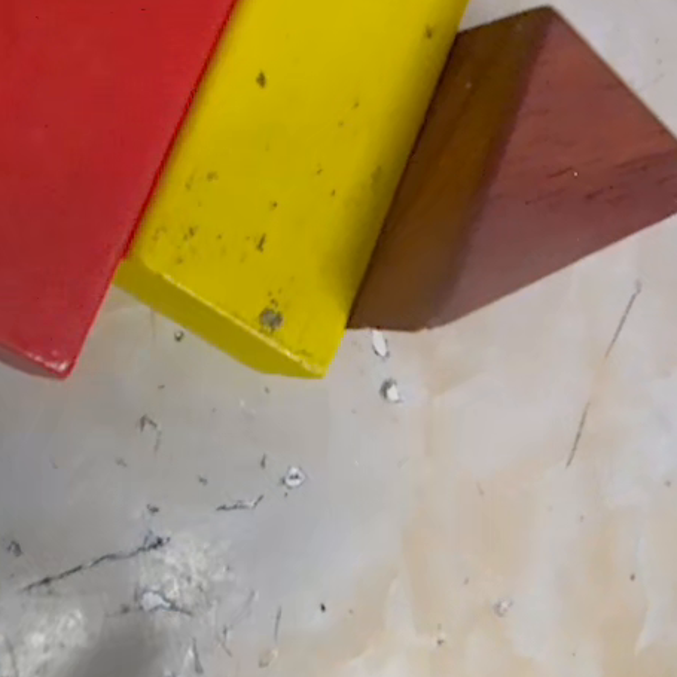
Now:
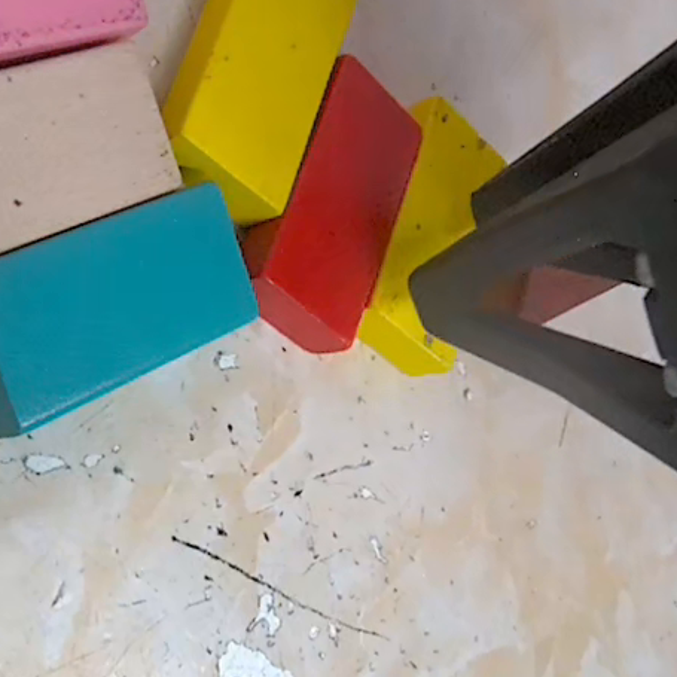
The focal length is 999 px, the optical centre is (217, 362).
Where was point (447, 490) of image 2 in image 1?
[333, 572]
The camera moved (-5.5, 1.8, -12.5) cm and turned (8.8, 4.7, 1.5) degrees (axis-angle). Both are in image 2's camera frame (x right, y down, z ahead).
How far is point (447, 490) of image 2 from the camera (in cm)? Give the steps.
Match in image 1: (333, 572)
Lens distortion: small, but non-square pixels can throw off triangulation
Depth by eye ≈ 26.5 cm
